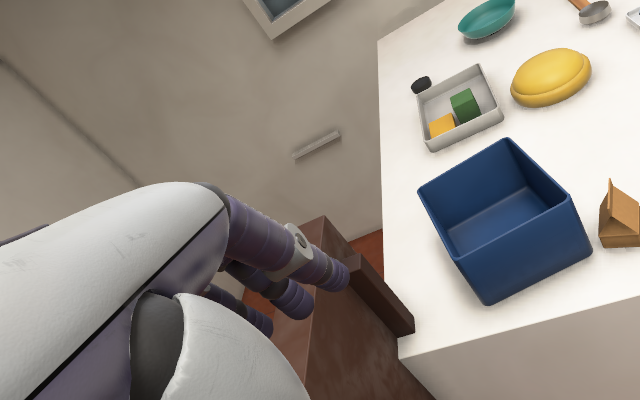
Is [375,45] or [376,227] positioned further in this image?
[376,227]

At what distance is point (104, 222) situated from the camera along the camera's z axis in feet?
0.288

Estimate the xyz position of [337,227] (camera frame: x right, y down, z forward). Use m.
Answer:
(0.092, 0.144, 2.388)

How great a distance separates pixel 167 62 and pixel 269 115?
467 millimetres

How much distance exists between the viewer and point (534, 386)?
2.210 ft

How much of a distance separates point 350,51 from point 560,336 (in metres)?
1.426

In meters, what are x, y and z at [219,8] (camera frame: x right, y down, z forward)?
(-0.380, -0.723, 1.723)

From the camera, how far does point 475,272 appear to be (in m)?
0.591

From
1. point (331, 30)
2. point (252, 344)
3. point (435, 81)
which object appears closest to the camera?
point (252, 344)

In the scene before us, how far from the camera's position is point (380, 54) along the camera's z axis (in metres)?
1.537

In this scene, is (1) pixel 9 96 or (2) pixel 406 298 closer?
(2) pixel 406 298

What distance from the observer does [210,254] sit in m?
0.109

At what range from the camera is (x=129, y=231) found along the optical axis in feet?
0.290

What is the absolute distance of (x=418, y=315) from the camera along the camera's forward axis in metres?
0.693

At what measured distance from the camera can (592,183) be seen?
26.67 inches

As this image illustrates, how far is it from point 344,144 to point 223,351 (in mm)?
2003

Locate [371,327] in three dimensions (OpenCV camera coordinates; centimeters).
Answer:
(7.0, 17.4, 62.4)

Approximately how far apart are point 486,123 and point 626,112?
23.6 centimetres

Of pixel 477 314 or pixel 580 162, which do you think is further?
pixel 580 162

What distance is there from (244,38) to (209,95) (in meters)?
0.309

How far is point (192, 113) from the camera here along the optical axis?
202.4cm

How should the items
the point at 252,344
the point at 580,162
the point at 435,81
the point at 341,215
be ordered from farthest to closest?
1. the point at 341,215
2. the point at 435,81
3. the point at 580,162
4. the point at 252,344

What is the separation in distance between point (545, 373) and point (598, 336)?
4.04 inches
